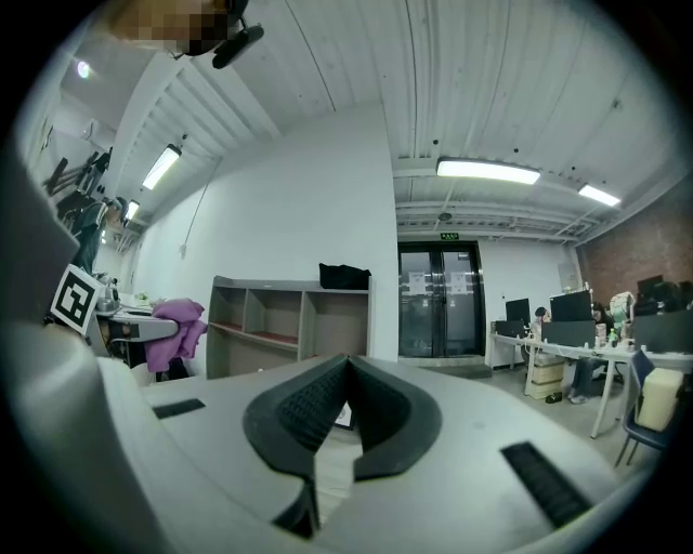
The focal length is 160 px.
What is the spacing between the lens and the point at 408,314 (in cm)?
310.5

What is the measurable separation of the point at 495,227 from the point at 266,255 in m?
4.116

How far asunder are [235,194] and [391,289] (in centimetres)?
145.7

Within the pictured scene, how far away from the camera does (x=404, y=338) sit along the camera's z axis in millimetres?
3002

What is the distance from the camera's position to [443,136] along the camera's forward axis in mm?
1265

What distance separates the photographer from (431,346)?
282.8 centimetres

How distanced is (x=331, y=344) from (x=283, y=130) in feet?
6.390

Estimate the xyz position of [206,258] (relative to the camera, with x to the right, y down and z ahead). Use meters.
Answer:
(-1.129, -0.114, 1.059)

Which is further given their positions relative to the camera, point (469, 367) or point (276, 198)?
point (469, 367)

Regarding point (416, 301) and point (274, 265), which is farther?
point (416, 301)

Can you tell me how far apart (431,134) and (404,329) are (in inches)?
123.77

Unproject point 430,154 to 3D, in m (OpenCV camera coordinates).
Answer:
(0.968, -1.377, 1.522)

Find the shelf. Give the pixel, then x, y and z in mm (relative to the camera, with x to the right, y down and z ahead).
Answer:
(287, 324), at (-288, 250, 737)

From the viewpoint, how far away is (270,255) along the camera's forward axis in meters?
0.864

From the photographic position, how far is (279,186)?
3.293ft

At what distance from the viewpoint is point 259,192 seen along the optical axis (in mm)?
1057

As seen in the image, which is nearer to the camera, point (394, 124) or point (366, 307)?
point (366, 307)

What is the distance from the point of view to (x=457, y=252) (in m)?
3.169
